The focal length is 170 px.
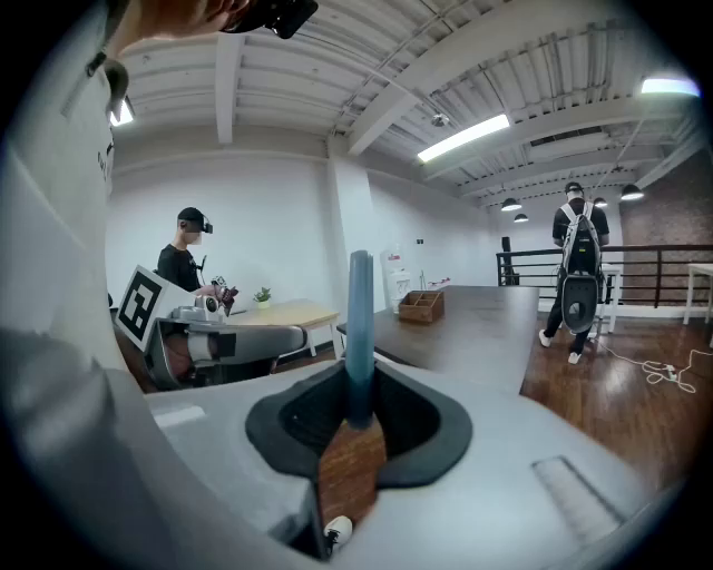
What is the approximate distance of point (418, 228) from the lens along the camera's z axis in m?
3.250

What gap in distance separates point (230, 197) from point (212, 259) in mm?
749

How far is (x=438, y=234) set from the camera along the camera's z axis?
11.934 ft

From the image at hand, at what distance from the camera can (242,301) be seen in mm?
1696

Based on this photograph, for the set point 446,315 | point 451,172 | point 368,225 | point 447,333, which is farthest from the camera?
point 451,172

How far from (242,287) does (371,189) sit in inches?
95.43

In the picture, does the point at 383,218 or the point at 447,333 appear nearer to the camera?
the point at 447,333

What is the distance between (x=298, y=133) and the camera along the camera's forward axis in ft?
5.864

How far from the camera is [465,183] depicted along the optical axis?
3987 mm

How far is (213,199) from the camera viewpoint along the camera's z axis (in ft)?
4.751

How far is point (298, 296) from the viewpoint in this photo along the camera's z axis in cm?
205.1

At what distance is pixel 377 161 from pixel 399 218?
108.7 centimetres

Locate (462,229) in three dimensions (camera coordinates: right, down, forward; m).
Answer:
(3.019, -1.496, 4.332)

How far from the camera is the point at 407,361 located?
494 mm

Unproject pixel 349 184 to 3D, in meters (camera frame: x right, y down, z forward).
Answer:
(-0.132, -1.333, 2.120)

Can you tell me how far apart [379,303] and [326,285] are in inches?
31.44

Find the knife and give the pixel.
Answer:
[360,324]

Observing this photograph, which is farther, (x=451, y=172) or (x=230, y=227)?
(x=451, y=172)
